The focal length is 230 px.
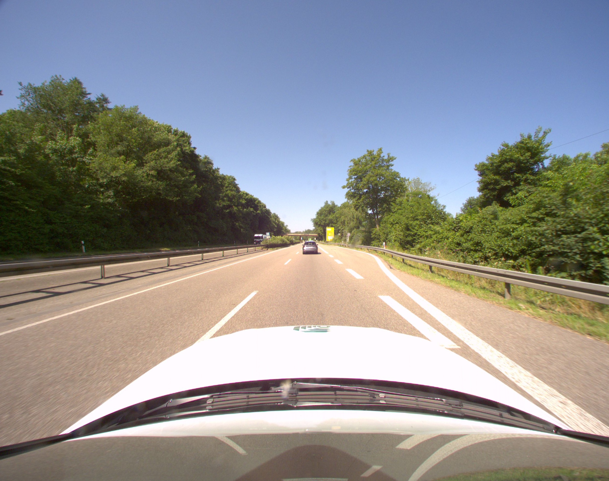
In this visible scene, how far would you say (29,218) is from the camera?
726 inches

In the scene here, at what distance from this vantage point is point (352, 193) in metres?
29.8

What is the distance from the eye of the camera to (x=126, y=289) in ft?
24.8

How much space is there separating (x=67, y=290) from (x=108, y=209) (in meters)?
26.6

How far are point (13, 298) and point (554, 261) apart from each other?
14554 millimetres

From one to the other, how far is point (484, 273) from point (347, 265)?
779cm

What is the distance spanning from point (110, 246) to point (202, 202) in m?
26.4

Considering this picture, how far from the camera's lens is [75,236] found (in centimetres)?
2260

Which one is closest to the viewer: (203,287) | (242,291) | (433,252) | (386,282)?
(242,291)

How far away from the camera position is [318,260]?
1733cm

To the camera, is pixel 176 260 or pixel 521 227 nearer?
pixel 521 227

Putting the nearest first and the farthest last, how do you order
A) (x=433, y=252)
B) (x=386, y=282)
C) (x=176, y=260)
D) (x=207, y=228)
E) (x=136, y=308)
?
1. (x=136, y=308)
2. (x=386, y=282)
3. (x=433, y=252)
4. (x=176, y=260)
5. (x=207, y=228)

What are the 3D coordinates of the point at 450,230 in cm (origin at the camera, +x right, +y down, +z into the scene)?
(709, -41, 1137)

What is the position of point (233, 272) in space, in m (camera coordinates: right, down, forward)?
(-3.77, 1.63, 11.45)

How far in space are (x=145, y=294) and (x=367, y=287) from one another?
6773 millimetres

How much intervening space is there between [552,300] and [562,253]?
5.13 ft

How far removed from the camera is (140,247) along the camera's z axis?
29803 mm

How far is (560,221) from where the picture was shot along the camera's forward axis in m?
6.01

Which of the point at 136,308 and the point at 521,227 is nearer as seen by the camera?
the point at 136,308

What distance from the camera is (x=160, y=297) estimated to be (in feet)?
20.8

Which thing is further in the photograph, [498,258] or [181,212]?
[181,212]

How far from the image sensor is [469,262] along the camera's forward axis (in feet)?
27.4

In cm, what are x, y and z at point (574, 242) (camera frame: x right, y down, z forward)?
(659, 8, 566)
